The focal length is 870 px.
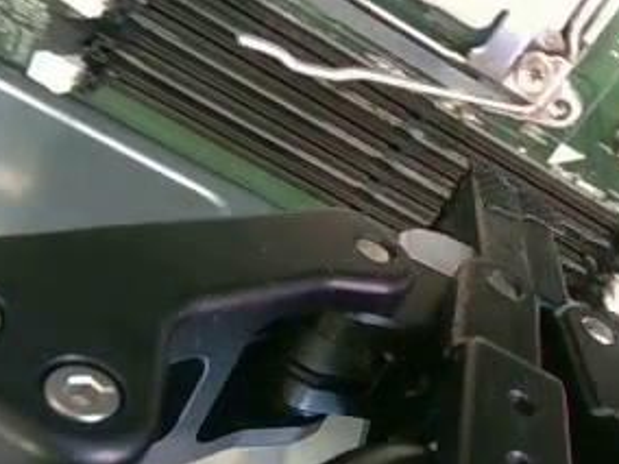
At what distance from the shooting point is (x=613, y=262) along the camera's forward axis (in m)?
0.22

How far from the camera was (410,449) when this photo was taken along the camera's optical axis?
0.09m

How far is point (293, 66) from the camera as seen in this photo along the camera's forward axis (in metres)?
0.21

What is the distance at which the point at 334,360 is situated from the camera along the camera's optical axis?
0.11 m

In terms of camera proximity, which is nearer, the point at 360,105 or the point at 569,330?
the point at 569,330

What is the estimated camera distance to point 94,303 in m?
0.08

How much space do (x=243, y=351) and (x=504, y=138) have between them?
4.98 inches

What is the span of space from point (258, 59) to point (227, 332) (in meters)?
0.13

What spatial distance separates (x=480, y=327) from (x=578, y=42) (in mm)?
112

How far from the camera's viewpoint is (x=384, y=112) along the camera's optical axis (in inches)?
8.41

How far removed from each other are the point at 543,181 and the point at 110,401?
6.50 inches

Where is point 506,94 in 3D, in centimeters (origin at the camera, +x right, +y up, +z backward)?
(4.8, 3.3, -20.6)

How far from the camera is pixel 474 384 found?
0.291ft

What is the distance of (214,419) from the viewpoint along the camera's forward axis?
4.11 inches

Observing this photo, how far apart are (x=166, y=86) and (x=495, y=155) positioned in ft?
0.27

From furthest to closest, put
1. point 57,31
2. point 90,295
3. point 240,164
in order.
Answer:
point 240,164
point 57,31
point 90,295

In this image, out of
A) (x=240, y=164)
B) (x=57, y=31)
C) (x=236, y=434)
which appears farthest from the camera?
(x=240, y=164)

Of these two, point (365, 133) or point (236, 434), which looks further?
point (365, 133)

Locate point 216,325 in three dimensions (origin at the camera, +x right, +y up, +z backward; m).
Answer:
(-0.009, -0.010, -0.092)

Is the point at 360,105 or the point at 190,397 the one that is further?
the point at 360,105

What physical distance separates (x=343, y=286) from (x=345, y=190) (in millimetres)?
125

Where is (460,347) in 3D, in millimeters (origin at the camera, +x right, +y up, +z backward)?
(17, -13, -98)

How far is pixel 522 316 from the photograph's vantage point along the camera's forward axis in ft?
0.37
